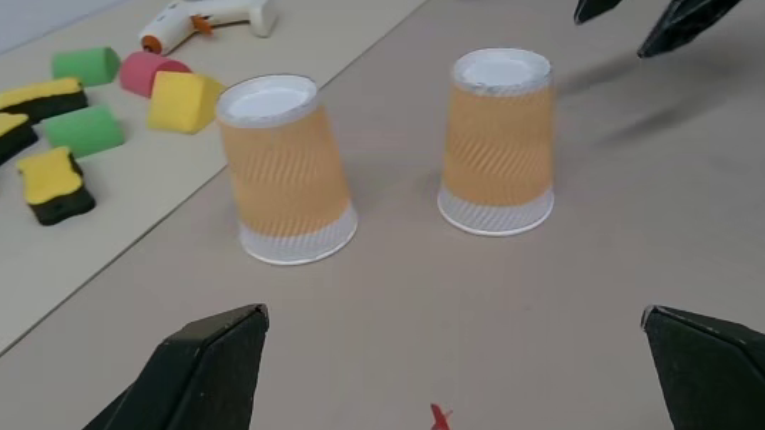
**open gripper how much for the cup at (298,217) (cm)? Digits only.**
5.8

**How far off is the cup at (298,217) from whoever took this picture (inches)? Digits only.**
12.2

